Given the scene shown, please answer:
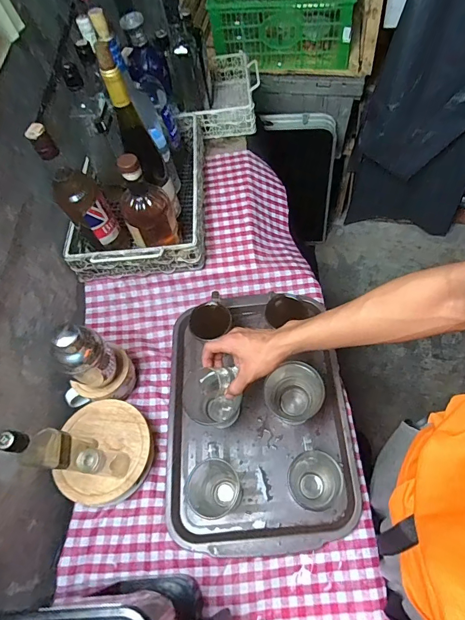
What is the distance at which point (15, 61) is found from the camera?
2.200 ft

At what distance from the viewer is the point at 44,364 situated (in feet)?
2.14

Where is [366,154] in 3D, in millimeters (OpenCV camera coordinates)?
(495, -571, 1352)

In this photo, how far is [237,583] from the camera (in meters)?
0.56

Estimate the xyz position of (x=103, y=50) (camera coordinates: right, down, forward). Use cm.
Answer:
(-18.4, -37.6, 55.9)

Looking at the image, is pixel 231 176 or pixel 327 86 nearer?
pixel 231 176

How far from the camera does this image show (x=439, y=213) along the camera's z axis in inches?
59.83

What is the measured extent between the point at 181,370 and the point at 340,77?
98.9 centimetres

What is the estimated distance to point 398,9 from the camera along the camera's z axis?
37.64 inches

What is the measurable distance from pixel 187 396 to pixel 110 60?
0.55m

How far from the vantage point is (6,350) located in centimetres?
58.1

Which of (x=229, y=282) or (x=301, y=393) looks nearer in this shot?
(x=301, y=393)

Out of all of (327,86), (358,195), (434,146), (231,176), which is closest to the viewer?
(231,176)

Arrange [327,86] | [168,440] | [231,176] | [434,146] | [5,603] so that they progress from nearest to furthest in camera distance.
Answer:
[5,603] < [168,440] < [231,176] < [327,86] < [434,146]

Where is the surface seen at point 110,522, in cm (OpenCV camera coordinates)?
(-18.6, 32.9, 62.5)

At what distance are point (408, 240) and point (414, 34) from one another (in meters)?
0.78

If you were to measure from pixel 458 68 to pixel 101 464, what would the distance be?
130.4cm

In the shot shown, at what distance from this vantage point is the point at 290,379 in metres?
0.65

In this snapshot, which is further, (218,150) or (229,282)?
(218,150)

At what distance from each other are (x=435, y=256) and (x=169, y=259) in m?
1.23

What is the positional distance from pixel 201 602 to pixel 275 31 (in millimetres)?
1320

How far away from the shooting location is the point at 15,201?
0.64m

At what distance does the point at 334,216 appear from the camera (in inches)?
62.63
